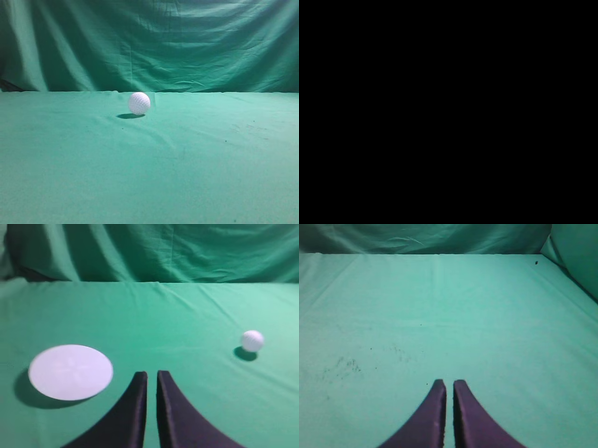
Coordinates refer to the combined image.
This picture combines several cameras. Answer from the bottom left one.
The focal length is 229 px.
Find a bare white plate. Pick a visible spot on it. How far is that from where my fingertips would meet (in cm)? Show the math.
Where the fingertips would meet: at (153, 388), depth ≈ 12.0 cm
Bare white plate: at (70, 372), depth ≈ 34.2 cm
Forward = object depth − fingertip depth = 34.2 − 12.0 = 22.2 cm
Right of the fingertips ≈ -11.9 cm
Down from the fingertips ≈ 3.5 cm
Distance = √(forward² + right² + down²) = √(22.2² + (-11.9)² + 3.5²) = 25.4 cm
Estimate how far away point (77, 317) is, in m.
0.497
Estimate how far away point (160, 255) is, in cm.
71.7
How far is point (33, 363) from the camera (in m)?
0.347
